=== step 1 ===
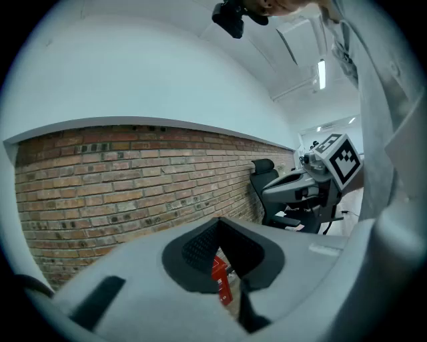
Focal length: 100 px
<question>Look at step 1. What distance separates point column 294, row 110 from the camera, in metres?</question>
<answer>roughly 2.63 metres</answer>
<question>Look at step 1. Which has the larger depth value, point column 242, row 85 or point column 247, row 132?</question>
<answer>point column 242, row 85</answer>
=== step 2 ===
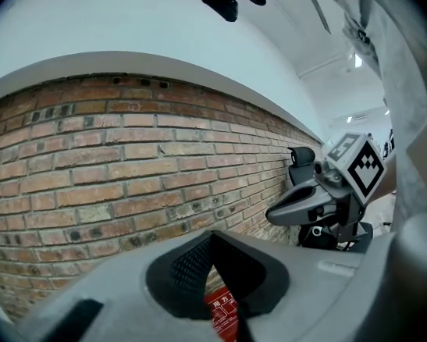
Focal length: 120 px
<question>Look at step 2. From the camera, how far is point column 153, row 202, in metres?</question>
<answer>roughly 0.36 metres</answer>
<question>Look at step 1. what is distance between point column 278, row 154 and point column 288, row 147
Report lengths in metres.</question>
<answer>roughly 0.76 metres</answer>
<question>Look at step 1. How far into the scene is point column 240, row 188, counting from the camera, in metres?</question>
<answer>roughly 1.04 metres</answer>
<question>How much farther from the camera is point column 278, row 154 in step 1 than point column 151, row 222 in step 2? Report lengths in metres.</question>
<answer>1.62 metres</answer>
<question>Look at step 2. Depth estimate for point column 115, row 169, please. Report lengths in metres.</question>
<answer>roughly 0.30 metres</answer>
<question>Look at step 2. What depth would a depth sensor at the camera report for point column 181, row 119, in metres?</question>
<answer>roughly 0.45 metres</answer>
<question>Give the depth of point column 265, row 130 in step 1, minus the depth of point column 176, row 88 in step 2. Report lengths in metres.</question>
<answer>0.93 metres</answer>
